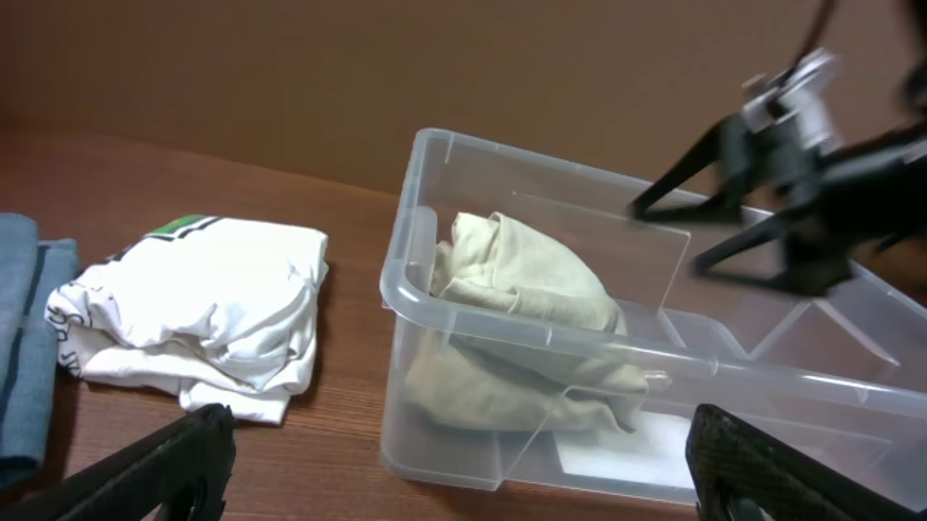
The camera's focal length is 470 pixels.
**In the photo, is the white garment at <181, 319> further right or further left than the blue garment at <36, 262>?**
right

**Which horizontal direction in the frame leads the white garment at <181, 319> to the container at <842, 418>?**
right

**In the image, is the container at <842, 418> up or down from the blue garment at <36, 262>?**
down

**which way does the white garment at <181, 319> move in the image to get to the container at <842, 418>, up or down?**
down

